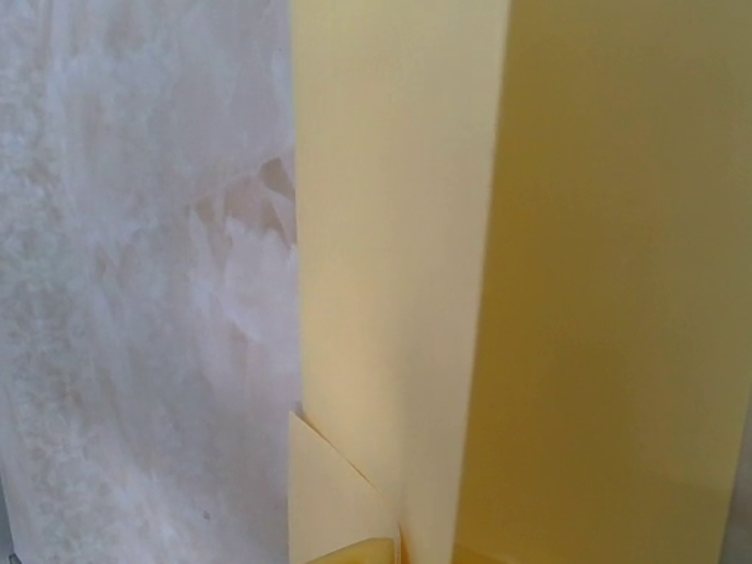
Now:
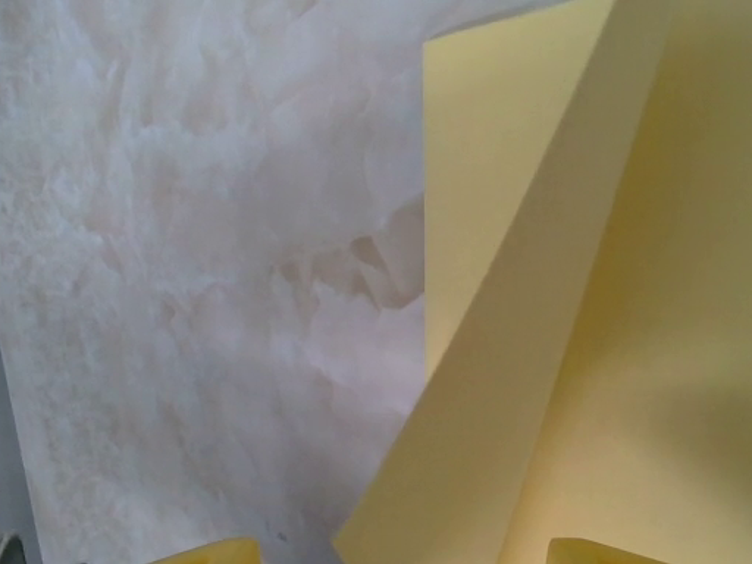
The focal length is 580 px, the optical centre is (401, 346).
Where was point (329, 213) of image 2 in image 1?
[239, 135]
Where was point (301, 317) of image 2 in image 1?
[216, 263]
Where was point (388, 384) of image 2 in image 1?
[300, 336]
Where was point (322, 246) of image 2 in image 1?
[233, 175]
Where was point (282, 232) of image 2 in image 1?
[196, 164]
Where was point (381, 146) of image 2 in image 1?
[287, 44]
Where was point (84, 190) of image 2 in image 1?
[26, 138]
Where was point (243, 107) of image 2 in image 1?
[156, 20]
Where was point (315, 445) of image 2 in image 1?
[232, 412]
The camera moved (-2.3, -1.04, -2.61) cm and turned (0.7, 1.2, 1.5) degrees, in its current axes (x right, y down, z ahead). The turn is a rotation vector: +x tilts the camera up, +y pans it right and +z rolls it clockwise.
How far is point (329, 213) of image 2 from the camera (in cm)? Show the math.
In image 1: (239, 135)
Lens distortion: small
Without the rotation = (239, 135) rotated by (-0.7, -1.2, -1.5) degrees = (221, 146)
Shift in x = 221 - 329 = -108 px
Pixels from centre = 221 - 401 = -180 px
Depth = (focal length · move right - pixels from centre · move ahead) / shift = (580 · (-2.3) - (-180) · (-2.61)) / (-108) = (-1334 - 469.8) / (-108) = -1803.8 / (-108) = 16.7 cm
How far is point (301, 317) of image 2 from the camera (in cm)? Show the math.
In image 1: (216, 263)
Lens distortion: small
Without the rotation = (216, 263) rotated by (-0.7, -1.2, -1.5) degrees = (201, 275)
Shift in x = 201 - 301 = -100 px
Pixels from centre = 201 - 401 = -200 px
Depth = (focal length · move right - pixels from centre · move ahead) / shift = (580 · (-2.3) - (-200) · (-2.61)) / (-100) = (-1334 - 522) / (-100) = -1856 / (-100) = 18.6 cm
